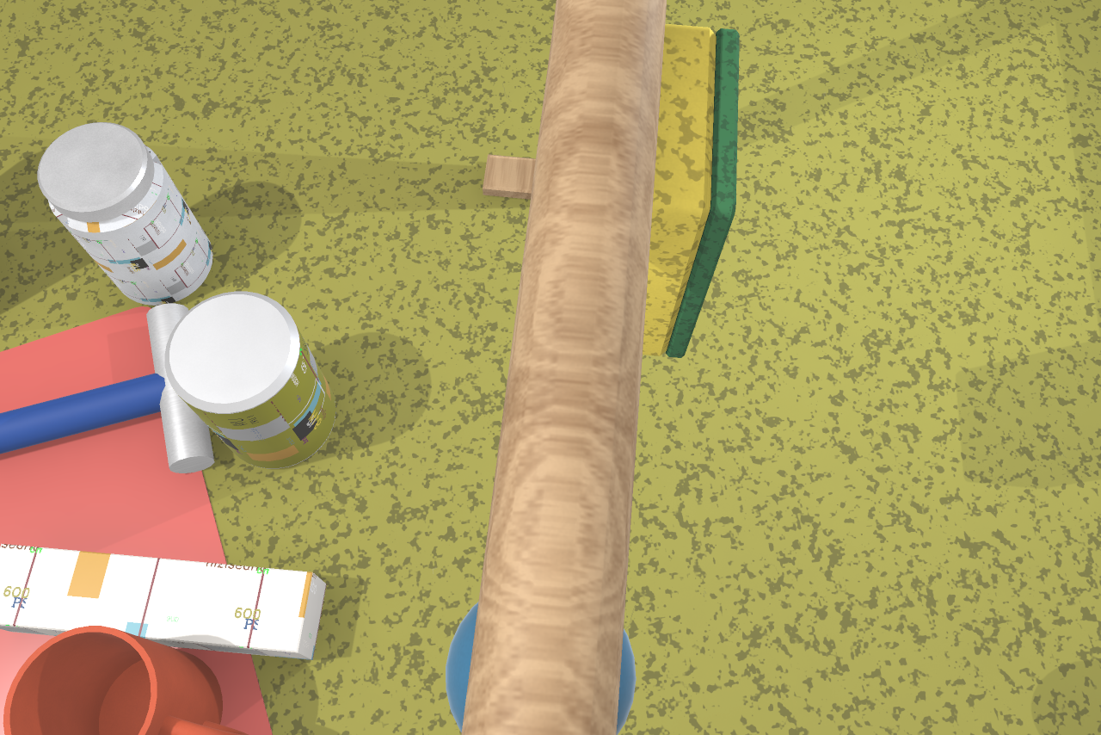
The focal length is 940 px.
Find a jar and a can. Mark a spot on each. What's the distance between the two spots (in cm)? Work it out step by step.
Jar: pixel (126, 212), depth ≈ 55.0 cm
Can: pixel (251, 379), depth ≈ 50.9 cm
Difference in the image plane ≈ 13.0 cm
Depth difference = 55.0 - 50.9 = 4.1 cm
Straight-line distance = √(difference in the image plane² + depth difference²) = √(13.0² + 4.1²) = 13.6 cm
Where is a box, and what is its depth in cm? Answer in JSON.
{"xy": [162, 600], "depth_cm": 53.0}
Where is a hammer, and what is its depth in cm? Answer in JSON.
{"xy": [120, 408], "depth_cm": 59.3}
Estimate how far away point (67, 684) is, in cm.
49.7
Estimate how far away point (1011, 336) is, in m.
0.65
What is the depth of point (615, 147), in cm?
20.3
